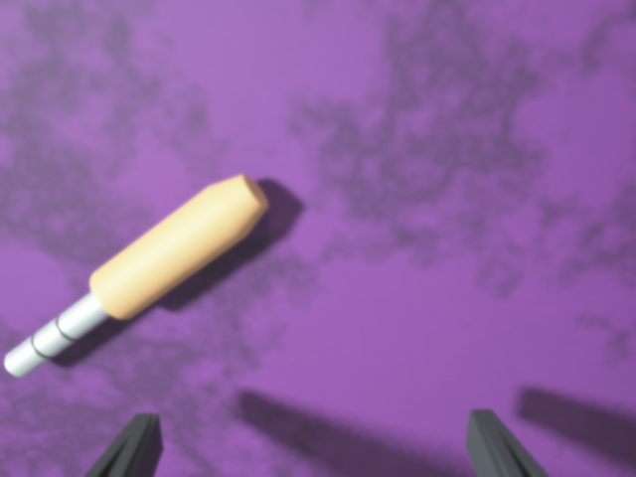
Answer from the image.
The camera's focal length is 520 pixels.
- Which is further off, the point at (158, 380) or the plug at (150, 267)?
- The point at (158, 380)
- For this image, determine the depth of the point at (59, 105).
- 10.0 centimeters
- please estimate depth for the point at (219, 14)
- 9.4 centimeters
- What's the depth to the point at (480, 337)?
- 12.0 centimeters
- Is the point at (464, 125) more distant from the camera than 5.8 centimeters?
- Yes
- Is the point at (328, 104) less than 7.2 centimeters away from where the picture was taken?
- No
